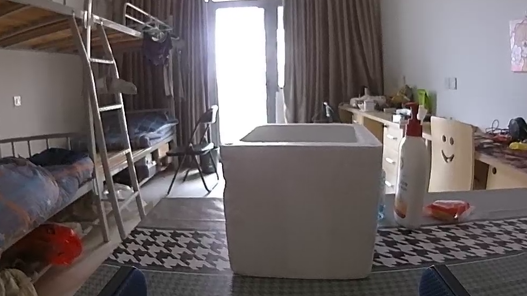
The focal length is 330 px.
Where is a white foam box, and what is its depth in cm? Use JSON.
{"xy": [301, 186], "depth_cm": 34.6}
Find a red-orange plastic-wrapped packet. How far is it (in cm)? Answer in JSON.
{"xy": [445, 210], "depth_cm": 51.8}
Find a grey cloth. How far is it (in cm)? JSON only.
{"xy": [334, 48], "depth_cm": 372.4}
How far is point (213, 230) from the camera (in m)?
0.515
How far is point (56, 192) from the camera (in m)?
1.234
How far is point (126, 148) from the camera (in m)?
2.061
